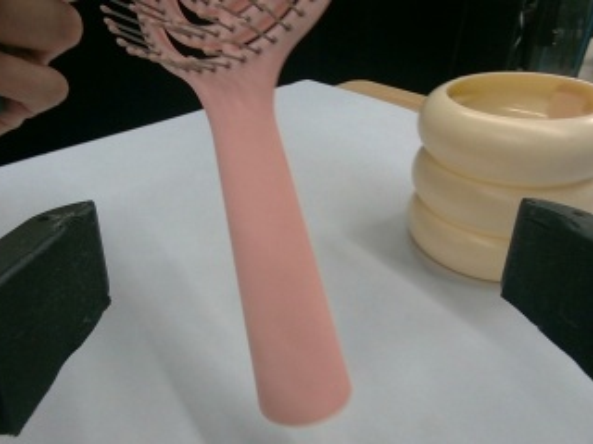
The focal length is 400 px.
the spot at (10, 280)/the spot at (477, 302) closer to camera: the spot at (10, 280)
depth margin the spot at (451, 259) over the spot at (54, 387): 2 inches
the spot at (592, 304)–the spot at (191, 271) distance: 9 inches
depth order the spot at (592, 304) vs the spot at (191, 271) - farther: the spot at (191, 271)
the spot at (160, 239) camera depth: 12 inches
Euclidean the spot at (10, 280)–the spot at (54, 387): 7 inches
